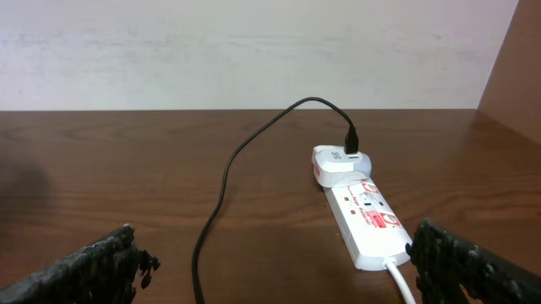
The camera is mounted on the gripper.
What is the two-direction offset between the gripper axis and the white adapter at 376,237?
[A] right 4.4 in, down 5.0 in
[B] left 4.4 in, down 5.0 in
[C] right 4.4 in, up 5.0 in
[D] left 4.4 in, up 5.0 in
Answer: [A] right 4.4 in, down 5.0 in
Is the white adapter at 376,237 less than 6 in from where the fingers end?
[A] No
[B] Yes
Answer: [A] No
